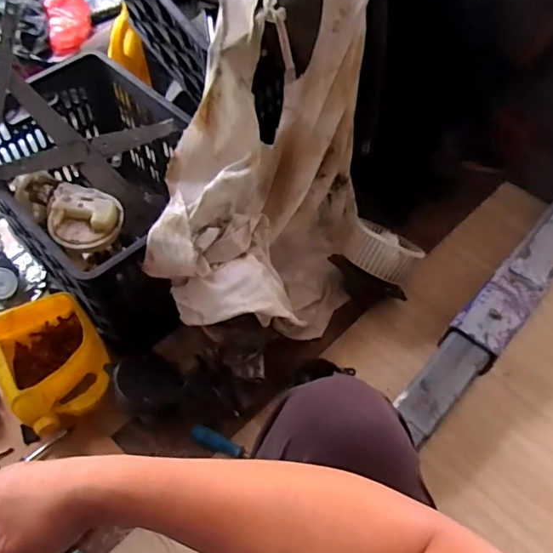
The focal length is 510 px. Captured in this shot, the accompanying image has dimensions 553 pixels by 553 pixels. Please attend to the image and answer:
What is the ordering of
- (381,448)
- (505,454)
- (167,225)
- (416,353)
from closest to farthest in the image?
(381,448) → (167,225) → (505,454) → (416,353)

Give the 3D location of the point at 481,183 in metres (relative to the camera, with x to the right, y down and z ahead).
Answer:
(0.476, -0.214, 1.248)

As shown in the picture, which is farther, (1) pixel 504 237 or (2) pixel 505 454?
(1) pixel 504 237

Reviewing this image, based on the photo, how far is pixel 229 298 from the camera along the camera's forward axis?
2.579 feet

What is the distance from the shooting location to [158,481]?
323 millimetres

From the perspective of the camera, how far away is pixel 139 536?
2.479 feet

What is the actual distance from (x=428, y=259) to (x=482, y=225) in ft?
0.482

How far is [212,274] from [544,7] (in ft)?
3.122

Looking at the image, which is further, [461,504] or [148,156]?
[148,156]

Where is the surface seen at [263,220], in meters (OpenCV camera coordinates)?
(-0.025, -0.097, 0.904)

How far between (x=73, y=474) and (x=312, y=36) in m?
0.761

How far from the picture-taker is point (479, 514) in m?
0.802

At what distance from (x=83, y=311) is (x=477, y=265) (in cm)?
79.5

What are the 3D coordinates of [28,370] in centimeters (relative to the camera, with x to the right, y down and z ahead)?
(-44.4, 16.8, 86.1)

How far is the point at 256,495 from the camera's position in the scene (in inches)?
12.36

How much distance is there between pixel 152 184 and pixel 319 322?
55.8cm

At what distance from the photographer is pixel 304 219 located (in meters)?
1.063

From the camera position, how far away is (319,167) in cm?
99.0

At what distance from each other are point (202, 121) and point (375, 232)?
0.372m

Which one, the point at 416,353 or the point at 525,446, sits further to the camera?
the point at 416,353

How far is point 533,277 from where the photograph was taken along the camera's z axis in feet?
3.095

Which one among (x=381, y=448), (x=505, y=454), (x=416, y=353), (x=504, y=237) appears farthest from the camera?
(x=504, y=237)

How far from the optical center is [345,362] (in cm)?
95.2
